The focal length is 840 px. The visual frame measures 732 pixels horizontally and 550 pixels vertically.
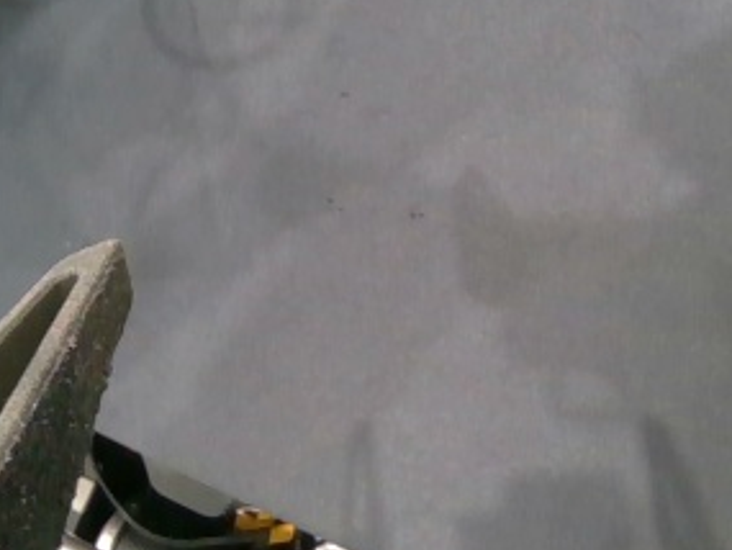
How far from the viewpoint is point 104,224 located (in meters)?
0.348

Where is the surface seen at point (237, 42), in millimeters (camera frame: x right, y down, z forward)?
(-54, -97, 352)

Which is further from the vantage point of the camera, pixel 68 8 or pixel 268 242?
pixel 68 8

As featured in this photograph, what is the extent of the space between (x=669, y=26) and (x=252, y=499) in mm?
237

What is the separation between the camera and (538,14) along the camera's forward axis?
32.7 centimetres

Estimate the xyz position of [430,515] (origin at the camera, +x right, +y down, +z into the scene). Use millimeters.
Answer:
(23, 87, 297)

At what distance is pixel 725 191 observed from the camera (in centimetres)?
29.9

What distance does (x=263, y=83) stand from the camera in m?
0.346

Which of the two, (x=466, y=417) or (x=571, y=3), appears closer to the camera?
(x=466, y=417)

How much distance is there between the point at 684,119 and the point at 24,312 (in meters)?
0.266

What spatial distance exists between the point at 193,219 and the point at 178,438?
0.088 metres

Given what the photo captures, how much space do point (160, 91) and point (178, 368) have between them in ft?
0.388

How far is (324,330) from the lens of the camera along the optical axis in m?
0.319

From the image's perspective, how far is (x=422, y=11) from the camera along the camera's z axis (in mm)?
338

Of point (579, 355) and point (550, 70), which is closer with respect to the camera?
point (579, 355)

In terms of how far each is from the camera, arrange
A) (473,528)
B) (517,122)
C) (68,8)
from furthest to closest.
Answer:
(68,8) > (517,122) > (473,528)

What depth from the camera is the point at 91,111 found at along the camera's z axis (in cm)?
36.0

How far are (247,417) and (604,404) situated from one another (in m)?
0.133

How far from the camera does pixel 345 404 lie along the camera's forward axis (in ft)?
1.023

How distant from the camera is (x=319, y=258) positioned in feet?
1.068

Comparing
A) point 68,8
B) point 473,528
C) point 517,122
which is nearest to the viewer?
point 473,528

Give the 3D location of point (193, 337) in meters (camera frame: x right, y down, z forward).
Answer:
(-0.068, 0.025, 0.330)

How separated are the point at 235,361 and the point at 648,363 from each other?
15.4cm
